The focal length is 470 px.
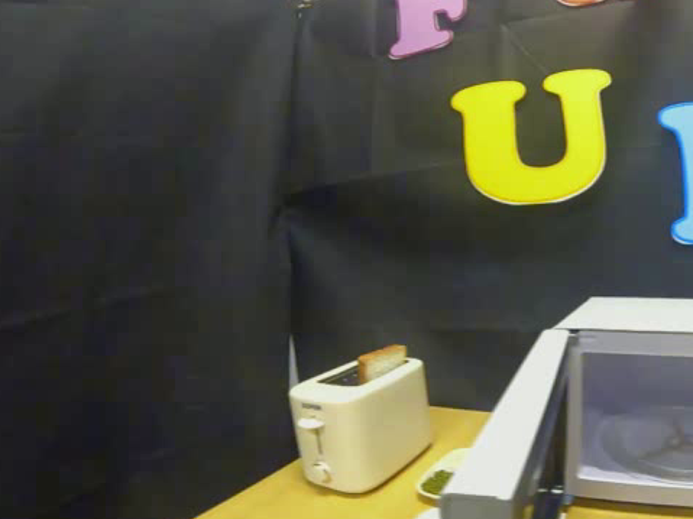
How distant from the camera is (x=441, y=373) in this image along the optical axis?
928 mm

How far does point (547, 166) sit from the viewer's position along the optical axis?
815 mm

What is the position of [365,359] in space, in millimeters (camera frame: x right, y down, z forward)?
(24, 153, 625)

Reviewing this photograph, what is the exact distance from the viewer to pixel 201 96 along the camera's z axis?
3.183 ft

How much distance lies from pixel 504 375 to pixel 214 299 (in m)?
0.616

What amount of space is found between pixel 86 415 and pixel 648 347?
879 mm

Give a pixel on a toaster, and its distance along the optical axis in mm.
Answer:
(359, 418), 549 mm

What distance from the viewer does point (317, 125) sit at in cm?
111.1

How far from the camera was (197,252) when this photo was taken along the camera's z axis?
0.953m

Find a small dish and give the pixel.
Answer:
(439, 477)

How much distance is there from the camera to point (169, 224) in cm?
91.3

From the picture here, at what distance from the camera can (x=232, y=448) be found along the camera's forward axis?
0.939m

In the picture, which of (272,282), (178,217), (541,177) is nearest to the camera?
(541,177)

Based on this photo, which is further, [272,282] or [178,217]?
[272,282]

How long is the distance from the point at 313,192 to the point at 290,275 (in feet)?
0.741

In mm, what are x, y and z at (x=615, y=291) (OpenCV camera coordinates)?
(467, 48, 736)

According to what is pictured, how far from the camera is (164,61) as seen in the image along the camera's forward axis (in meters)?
0.901

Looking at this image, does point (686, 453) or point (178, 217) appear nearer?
point (686, 453)

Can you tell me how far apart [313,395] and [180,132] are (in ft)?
2.305

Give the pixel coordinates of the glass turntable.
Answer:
(685, 443)
